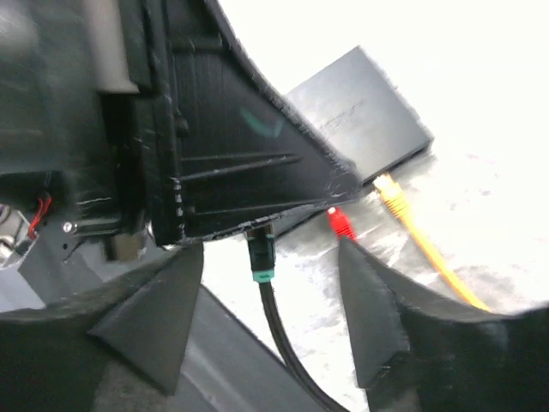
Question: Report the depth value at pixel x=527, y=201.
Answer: The depth is 24 cm.

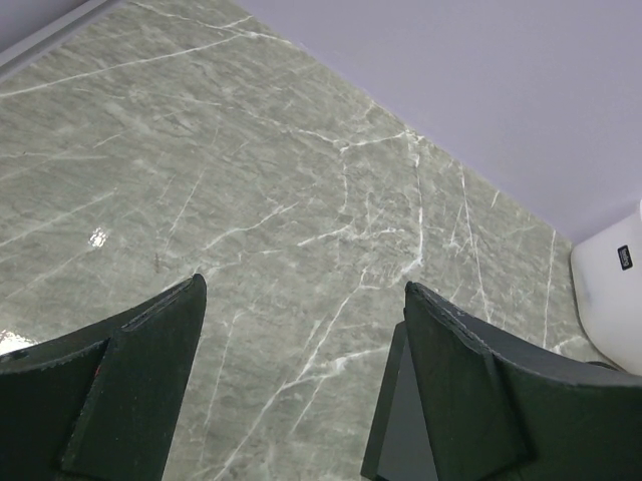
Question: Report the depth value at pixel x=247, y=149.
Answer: The depth is 45 cm.

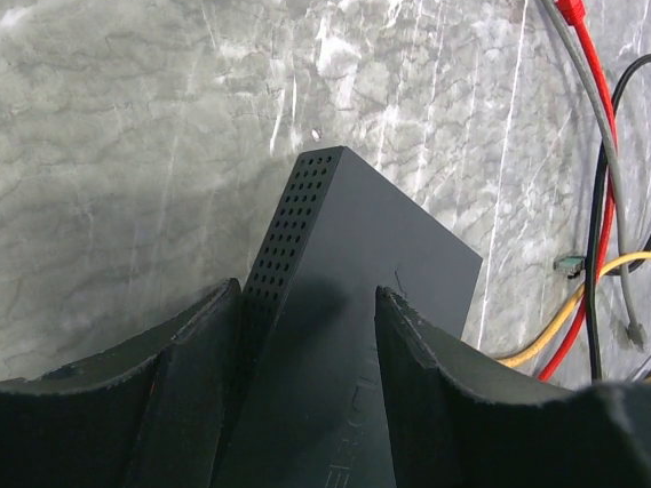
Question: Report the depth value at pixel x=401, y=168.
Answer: The depth is 21 cm.

